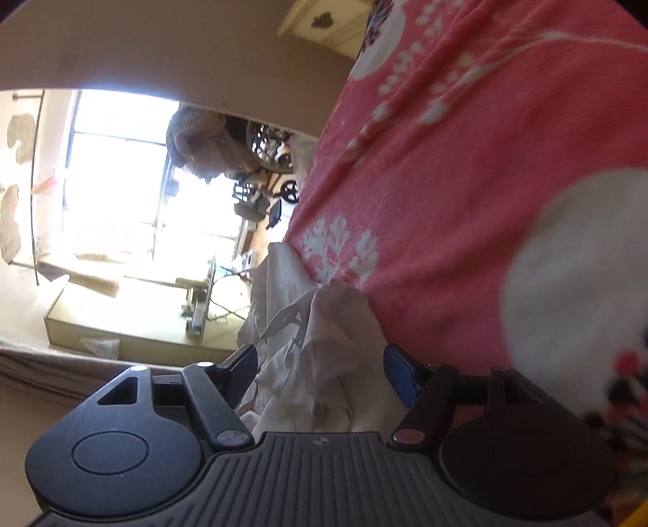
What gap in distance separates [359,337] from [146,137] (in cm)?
311.3

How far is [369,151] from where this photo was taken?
0.229 meters

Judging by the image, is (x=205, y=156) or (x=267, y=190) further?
(x=267, y=190)

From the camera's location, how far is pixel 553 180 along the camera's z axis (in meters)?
0.094

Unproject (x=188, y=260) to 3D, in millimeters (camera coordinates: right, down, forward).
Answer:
(-1374, -176, 2907)

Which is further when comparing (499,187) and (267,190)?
(267,190)

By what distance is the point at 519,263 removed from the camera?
109mm

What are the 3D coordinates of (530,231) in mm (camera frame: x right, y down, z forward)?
(87, -20, 105)

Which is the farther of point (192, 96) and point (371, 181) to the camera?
point (192, 96)

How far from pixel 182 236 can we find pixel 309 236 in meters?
3.011

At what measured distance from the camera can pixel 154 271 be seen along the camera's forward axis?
7.971 feet

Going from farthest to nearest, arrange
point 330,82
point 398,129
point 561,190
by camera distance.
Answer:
point 330,82 → point 398,129 → point 561,190

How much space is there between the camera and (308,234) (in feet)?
1.051

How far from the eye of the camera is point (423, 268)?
0.533ft

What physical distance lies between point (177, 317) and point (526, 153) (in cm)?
234.3

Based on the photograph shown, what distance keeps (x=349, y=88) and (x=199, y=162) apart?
4.339 feet

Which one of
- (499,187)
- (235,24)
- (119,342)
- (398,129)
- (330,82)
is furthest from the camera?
(119,342)

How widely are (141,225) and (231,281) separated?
1156 mm

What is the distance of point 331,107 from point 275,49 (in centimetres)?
35.1

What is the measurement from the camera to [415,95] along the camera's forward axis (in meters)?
0.182

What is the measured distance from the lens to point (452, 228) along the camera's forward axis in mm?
146

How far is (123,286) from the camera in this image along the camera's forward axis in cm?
210.4

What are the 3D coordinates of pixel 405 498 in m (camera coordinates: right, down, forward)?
(0.014, 0.038, 0.041)
